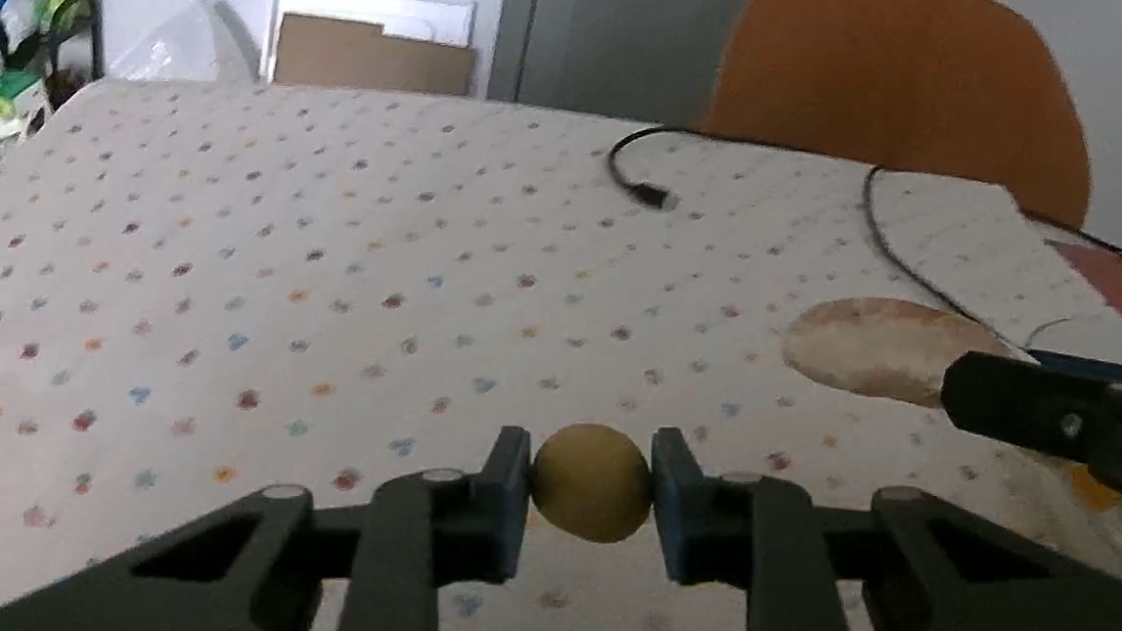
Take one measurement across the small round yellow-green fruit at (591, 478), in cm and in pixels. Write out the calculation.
Actual span: about 2.3 cm
Edges: (591, 424), (591, 542)
Apparent span = 542 - 424 = 118 px
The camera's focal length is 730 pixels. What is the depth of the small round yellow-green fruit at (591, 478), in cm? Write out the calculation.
Depth = focal length * actual span / apparent span = 730 * 2.3 / 118 = 14.2 cm
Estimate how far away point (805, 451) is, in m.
0.251
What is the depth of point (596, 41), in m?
1.627
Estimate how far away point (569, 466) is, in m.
0.136
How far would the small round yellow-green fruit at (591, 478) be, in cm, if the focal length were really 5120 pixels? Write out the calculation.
Depth = focal length * actual span / apparent span = 5120 * 2.3 / 118 = 99.8 cm
